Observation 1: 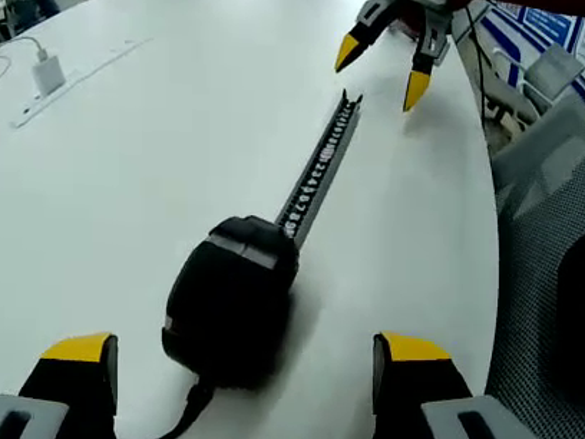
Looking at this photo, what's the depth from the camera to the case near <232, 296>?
0.117 m or so.
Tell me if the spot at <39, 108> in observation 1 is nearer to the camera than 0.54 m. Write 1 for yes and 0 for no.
1
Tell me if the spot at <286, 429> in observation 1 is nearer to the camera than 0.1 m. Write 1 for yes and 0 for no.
0
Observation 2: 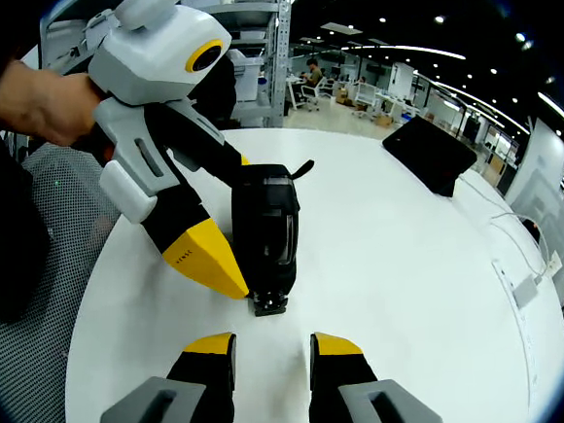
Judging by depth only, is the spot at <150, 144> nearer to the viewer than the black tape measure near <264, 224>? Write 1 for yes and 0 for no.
1
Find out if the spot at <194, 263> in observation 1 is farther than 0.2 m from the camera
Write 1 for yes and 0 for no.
0
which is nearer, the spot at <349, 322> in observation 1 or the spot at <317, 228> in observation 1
Should be the spot at <349, 322> in observation 1.
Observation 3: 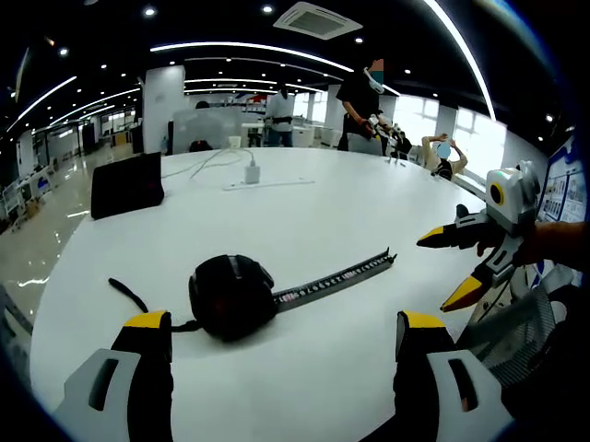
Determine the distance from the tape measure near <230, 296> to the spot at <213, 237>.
roughly 0.210 m
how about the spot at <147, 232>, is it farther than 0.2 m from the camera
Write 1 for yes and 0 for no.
1
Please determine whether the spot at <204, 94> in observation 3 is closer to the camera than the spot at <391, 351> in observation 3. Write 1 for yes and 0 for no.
0
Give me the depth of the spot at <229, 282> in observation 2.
It's roughly 0.094 m from the lens.
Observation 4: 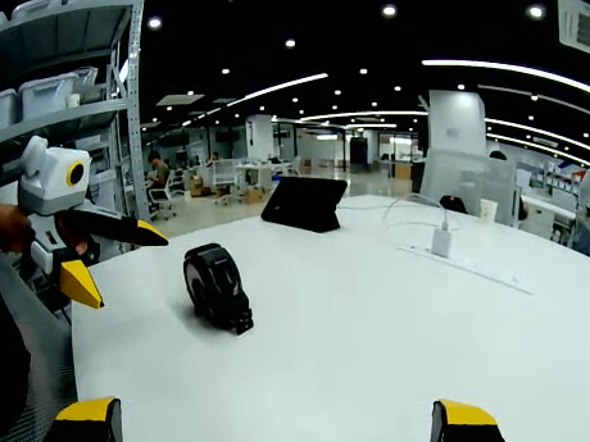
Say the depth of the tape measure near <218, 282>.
0.276 m.
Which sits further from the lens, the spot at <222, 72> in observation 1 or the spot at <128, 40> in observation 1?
The spot at <128, 40> in observation 1 is further.
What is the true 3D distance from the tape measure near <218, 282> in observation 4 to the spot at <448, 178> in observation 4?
Approximately 1.179 m.
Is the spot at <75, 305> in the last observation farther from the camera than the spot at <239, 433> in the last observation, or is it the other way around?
The more distant is the spot at <75, 305> in the last observation.
